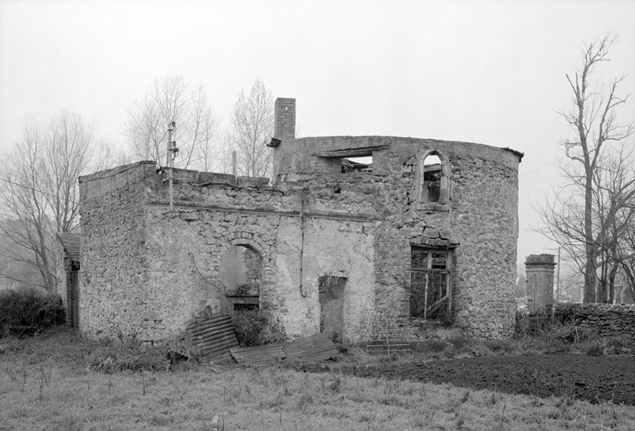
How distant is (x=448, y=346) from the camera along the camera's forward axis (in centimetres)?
1673

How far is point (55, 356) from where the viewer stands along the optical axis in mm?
14367

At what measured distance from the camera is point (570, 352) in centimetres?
1719

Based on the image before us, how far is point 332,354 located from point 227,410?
5.76 metres

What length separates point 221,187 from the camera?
49.3 ft

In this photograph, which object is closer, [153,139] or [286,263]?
[286,263]

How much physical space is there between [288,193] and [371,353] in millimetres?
4504

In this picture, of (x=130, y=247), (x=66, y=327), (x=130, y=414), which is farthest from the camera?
(x=66, y=327)

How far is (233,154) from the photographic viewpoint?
57.9ft

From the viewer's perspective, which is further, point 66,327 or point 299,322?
point 66,327

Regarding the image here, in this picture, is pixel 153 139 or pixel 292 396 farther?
pixel 153 139

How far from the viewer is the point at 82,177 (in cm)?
1789

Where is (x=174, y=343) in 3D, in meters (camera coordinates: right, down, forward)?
(-2.99, 2.69, 13.26)

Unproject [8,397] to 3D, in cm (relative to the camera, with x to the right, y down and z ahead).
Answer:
(-502, 296, 1030)

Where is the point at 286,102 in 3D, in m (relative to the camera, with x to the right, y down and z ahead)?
(-0.93, -3.44, 19.23)

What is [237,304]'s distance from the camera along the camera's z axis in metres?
17.0

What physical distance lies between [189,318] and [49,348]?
13.0 feet

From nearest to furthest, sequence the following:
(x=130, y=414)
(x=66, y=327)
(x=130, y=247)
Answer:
(x=130, y=414)
(x=130, y=247)
(x=66, y=327)

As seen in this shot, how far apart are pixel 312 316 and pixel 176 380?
5.08 meters

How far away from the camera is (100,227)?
54.4ft

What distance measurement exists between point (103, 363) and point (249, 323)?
339 centimetres

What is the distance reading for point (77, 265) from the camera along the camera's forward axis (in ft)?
65.9

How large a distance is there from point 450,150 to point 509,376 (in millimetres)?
7247
